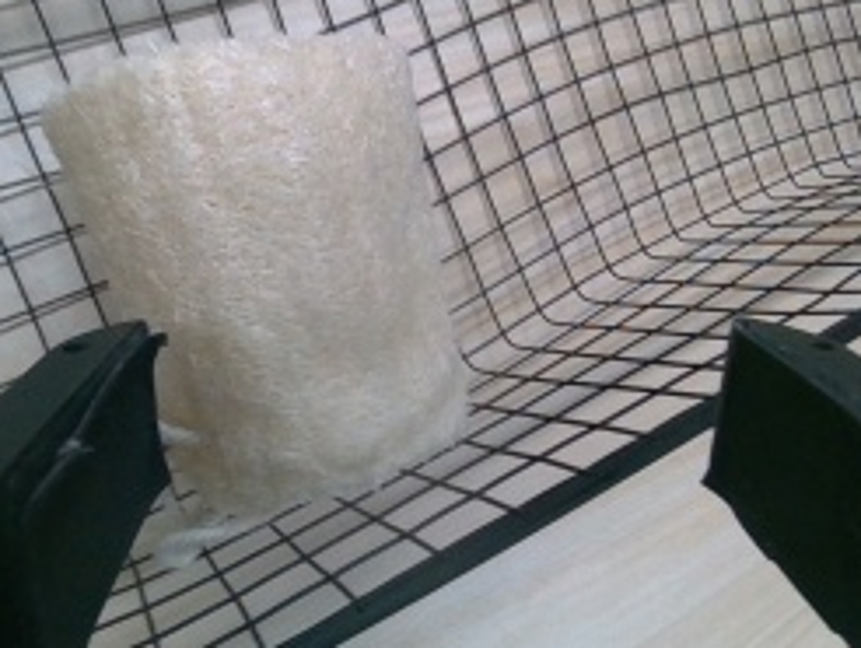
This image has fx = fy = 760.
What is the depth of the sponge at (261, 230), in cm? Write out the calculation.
Physical size ≈ 7.2 cm
Endpoints: (210, 40), (333, 497)
Size in pixels = √((333 - 210)² + (497 - 40)²) = 473 px
Depth = focal length · physical size / size in pixels = 760 · 7.2 / 473 = 11.6 cm
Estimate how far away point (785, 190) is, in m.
0.24
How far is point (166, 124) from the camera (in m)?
0.11
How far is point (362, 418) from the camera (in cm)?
12.1
